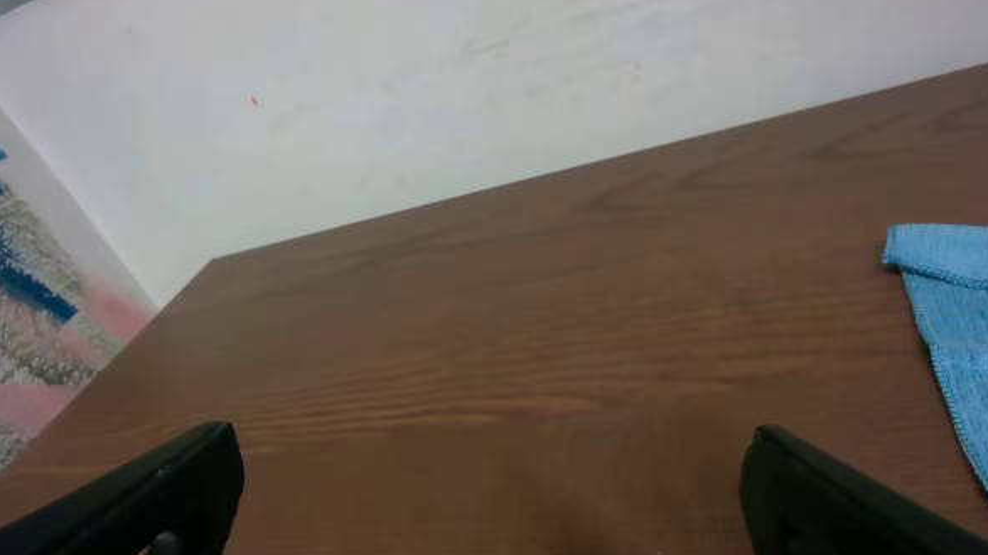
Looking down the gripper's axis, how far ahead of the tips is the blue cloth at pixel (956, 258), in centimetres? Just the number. 21.0
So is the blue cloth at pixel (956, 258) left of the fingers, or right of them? right
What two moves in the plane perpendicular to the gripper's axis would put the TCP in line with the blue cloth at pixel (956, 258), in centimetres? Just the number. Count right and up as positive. (27.1, -6.6)
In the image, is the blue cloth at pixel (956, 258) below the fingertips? no
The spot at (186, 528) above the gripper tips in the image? no
